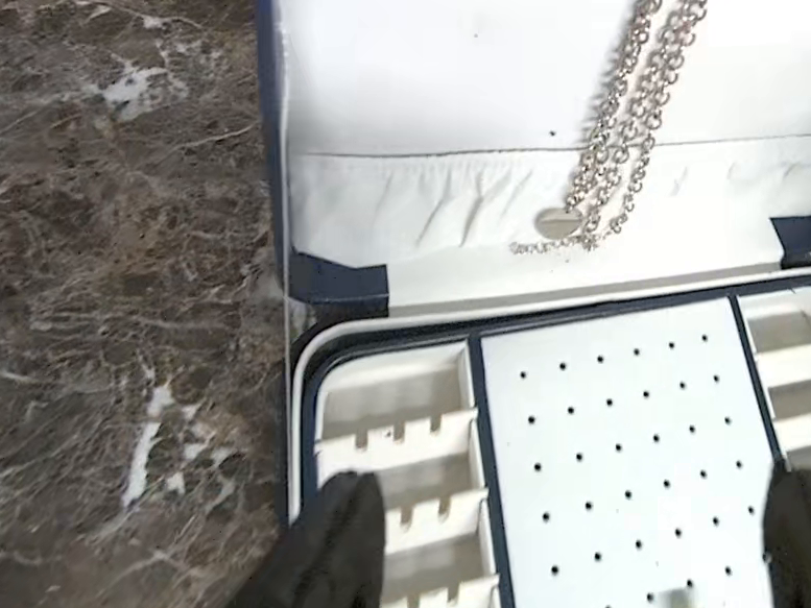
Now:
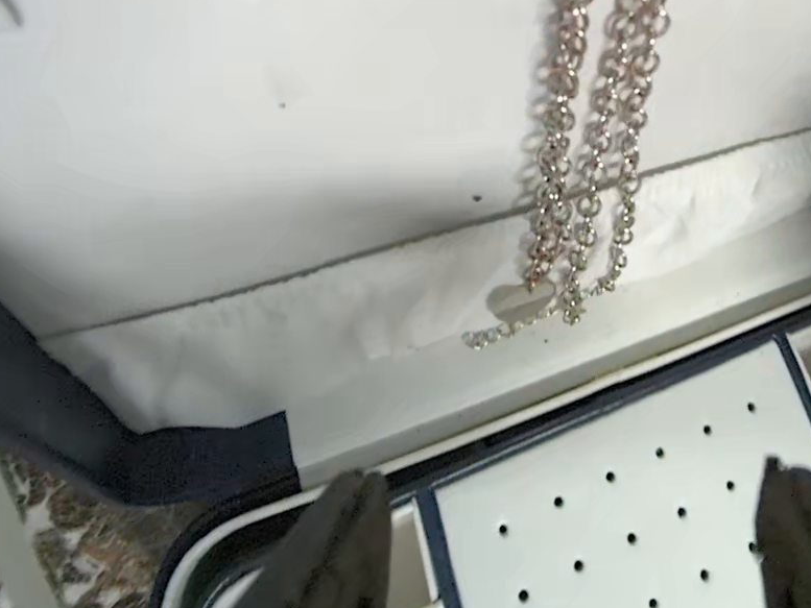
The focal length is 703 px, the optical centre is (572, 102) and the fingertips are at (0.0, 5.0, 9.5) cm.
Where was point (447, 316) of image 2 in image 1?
[507, 219]
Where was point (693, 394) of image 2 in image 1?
[665, 319]
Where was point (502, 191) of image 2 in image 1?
[568, 132]
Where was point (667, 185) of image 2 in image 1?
[672, 155]
